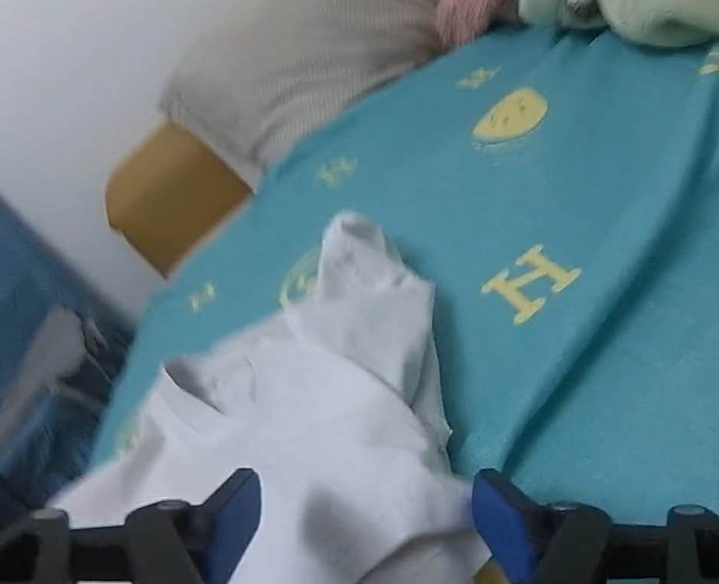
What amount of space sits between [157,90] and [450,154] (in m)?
0.71

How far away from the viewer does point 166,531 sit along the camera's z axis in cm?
8.2

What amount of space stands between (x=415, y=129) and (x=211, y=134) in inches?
15.32

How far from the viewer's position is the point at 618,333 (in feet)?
0.72

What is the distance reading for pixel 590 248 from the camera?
263 millimetres

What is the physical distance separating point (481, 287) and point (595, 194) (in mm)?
86

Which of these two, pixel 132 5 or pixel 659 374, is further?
pixel 132 5

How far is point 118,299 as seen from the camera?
1.14 meters

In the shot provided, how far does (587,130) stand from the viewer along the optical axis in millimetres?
356

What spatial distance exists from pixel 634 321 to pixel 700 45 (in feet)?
0.86

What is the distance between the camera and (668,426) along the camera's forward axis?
6.87 inches

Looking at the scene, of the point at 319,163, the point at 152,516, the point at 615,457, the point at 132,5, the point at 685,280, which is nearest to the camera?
the point at 152,516

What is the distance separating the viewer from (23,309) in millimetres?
1066

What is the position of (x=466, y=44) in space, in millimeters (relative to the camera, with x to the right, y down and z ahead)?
(134, -319, 666)

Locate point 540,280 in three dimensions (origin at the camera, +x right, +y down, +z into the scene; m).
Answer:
(0.089, -0.007, 0.270)

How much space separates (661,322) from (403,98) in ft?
1.67

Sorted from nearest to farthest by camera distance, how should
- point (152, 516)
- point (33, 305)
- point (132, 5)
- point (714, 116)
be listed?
point (152, 516), point (714, 116), point (132, 5), point (33, 305)

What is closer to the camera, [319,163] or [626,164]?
[626,164]

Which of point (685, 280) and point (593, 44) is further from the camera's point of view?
point (593, 44)

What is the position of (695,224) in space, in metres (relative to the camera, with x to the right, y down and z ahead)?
(0.162, -0.036, 0.238)

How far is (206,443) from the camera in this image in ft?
1.15

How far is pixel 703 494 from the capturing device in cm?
14.7

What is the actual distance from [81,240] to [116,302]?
0.16 metres
